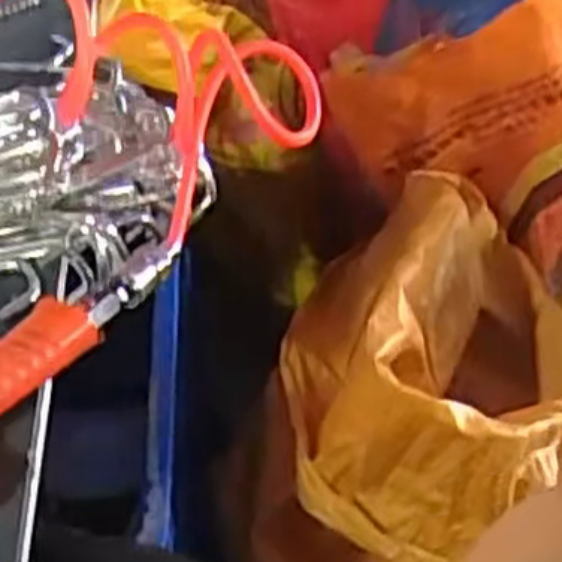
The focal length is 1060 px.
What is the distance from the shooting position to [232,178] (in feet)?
3.723

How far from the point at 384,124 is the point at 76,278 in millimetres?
464

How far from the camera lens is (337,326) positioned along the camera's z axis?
3.034 ft

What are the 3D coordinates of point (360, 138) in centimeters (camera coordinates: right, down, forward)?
(8.1, -14.4, 106.7)

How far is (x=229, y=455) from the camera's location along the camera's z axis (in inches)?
38.64

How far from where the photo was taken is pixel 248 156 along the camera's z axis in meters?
1.134

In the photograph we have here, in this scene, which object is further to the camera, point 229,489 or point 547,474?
point 229,489

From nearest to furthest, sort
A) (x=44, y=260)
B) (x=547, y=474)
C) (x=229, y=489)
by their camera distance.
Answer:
(x=44, y=260) < (x=547, y=474) < (x=229, y=489)

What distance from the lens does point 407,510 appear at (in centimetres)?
73.3

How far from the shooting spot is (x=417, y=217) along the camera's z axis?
1.006 m

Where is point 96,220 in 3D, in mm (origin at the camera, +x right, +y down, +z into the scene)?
(-110, -36, 635)

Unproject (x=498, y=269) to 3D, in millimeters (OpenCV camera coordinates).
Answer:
(226, -12, 1093)

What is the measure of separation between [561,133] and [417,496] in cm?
40.9

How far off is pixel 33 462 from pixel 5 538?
0.039 metres

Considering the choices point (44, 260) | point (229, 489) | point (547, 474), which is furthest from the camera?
point (229, 489)

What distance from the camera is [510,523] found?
409mm

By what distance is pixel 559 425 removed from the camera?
73.0 centimetres

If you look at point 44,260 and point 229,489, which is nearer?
point 44,260

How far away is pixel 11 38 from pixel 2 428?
43.3 cm

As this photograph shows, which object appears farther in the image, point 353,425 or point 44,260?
point 353,425

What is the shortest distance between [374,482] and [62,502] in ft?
1.356

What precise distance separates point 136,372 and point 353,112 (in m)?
0.347

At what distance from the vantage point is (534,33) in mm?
880
